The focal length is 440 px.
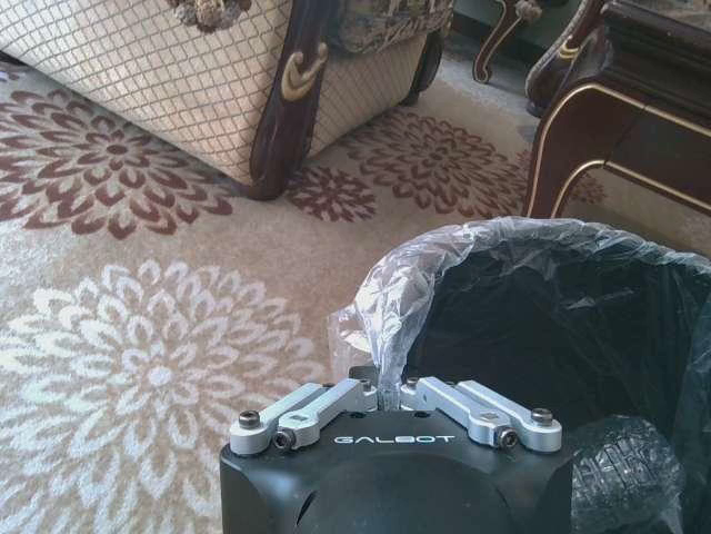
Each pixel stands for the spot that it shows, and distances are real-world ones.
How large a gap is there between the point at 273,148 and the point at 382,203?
1.041 feet

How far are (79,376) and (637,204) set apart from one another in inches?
61.76

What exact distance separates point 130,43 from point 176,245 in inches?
15.08

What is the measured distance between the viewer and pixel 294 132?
830 mm

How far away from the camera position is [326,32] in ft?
2.45

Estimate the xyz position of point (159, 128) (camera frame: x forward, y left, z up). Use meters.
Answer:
(0.843, 0.383, 0.280)

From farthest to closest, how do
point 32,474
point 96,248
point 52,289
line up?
point 96,248 > point 52,289 > point 32,474

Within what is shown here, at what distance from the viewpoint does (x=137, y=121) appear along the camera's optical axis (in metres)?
0.88

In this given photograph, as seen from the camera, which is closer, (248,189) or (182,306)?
(182,306)

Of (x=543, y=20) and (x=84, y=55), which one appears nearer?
(x=84, y=55)

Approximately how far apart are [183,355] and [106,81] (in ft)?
1.94

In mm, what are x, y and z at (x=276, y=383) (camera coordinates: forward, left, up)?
(620, 115, -156)

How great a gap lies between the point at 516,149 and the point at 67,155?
50.57 inches

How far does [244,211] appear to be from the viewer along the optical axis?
87.5cm

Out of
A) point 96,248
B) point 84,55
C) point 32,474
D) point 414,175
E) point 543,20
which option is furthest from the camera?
point 543,20

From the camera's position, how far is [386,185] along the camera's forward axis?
109.2 centimetres

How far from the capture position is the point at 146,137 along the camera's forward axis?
0.97 meters

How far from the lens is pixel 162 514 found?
0.47 m

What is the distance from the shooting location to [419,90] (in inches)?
58.16

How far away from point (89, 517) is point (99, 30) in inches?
32.02

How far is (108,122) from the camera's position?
97.2cm

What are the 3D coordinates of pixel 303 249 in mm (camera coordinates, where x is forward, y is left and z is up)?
(840, 102, 45)
